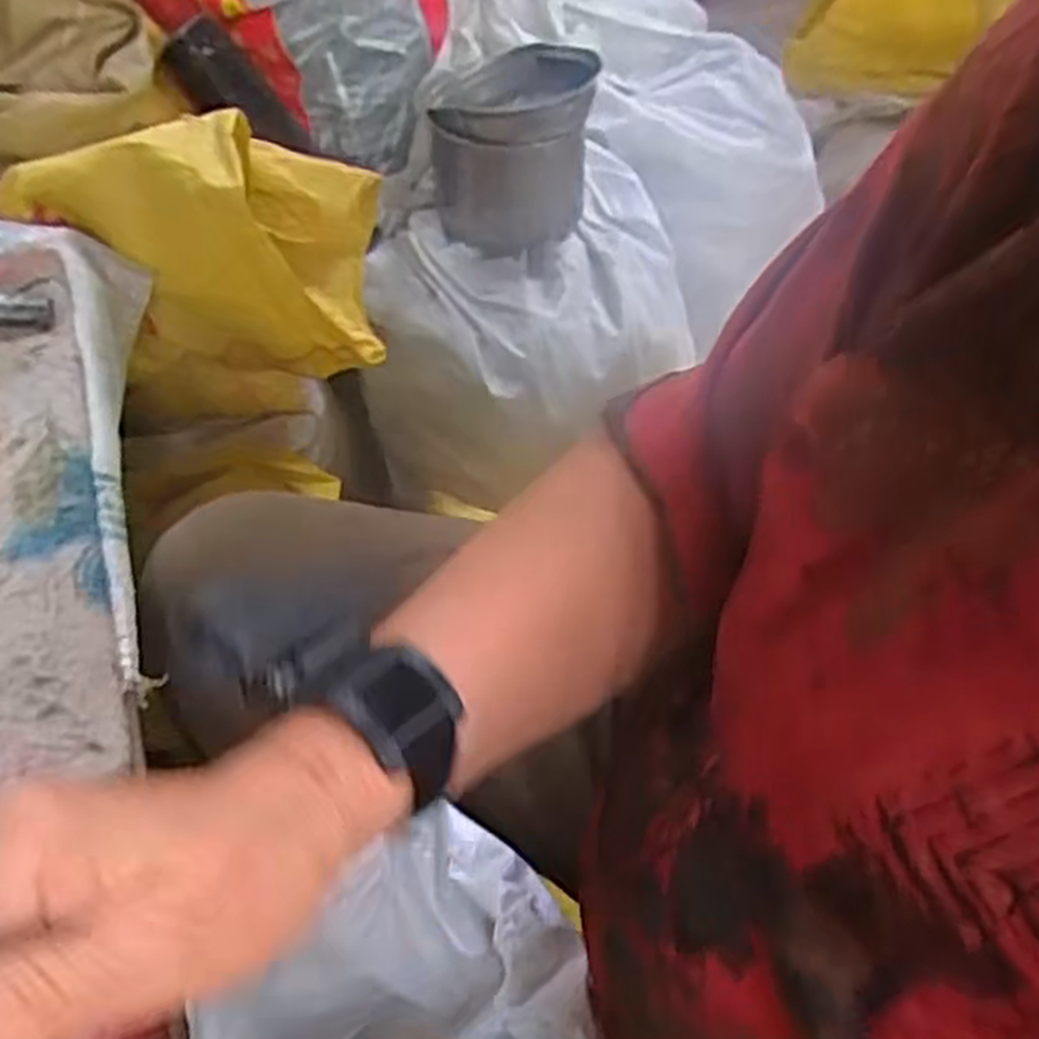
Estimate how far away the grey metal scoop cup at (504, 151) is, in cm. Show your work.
Endpoints: (516, 47), (516, 258)
Physical size ≈ 18.8 cm
Apparent size = 258 − 47 = 211 px
Focal length ≈ 980 px
Depth = focal length × physical size ÷ apparent size = 980 × 18.8 ÷ 211 = 87.3 cm
